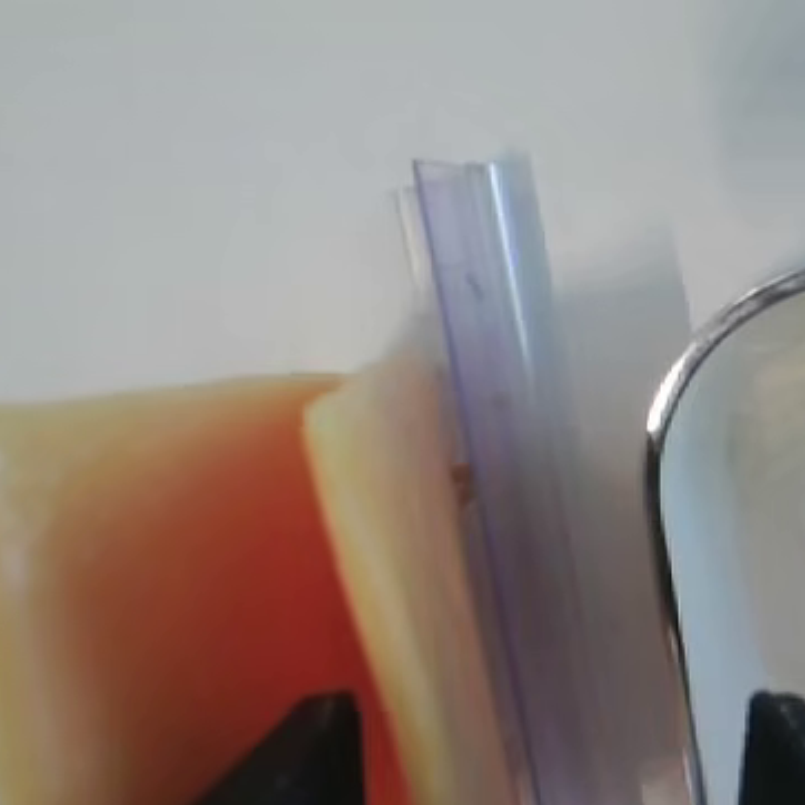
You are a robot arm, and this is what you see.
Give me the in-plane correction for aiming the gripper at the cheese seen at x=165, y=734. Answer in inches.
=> You point straight at the cheese seen at x=165, y=734 after moving 1.5 inches to the left and 0.3 inches up.
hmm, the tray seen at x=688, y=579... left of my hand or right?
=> To reach the tray seen at x=688, y=579, the hand has to go right.
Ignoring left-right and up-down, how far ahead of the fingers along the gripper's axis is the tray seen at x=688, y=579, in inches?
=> Looking down the gripper's axis, the fingertips are behind the tray seen at x=688, y=579 by 2.2 inches.
